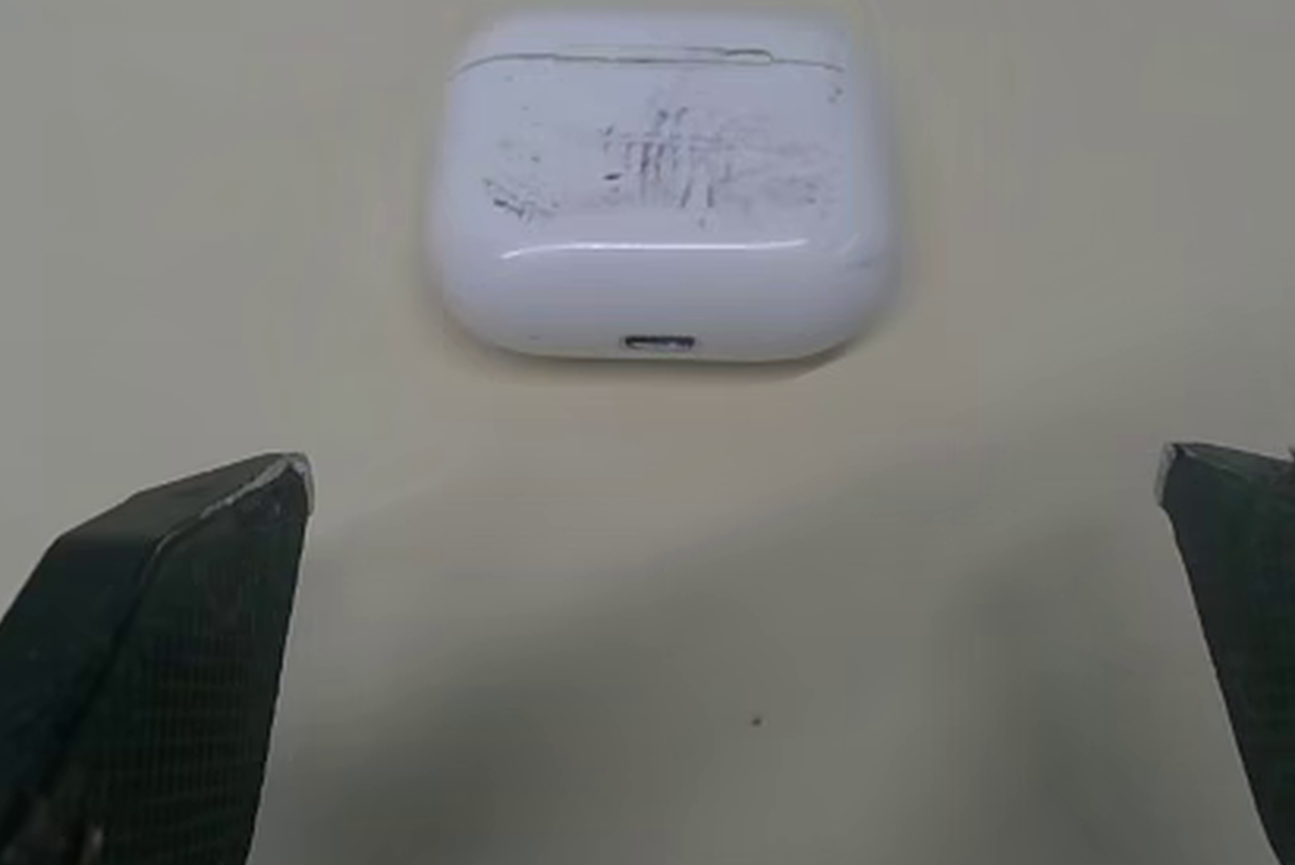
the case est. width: 47 mm
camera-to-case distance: 123 mm
